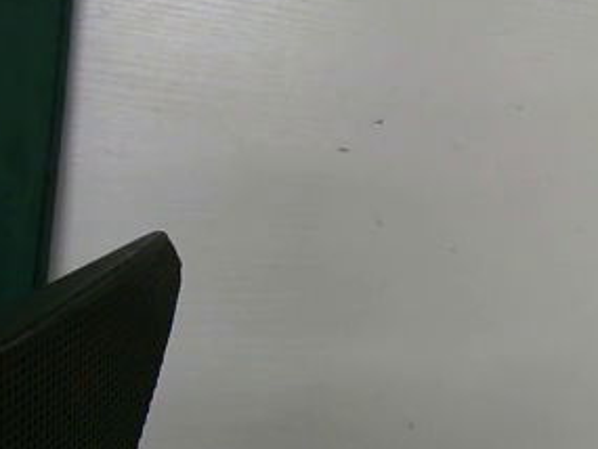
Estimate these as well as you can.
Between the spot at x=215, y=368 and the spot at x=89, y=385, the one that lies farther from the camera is the spot at x=215, y=368.
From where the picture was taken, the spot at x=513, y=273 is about 0.409 meters away.
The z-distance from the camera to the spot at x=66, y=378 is 0.114 meters.
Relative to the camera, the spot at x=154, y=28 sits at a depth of 0.379 meters.
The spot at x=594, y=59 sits 0.404 meters from the camera.
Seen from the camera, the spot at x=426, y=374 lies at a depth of 0.408 meters.
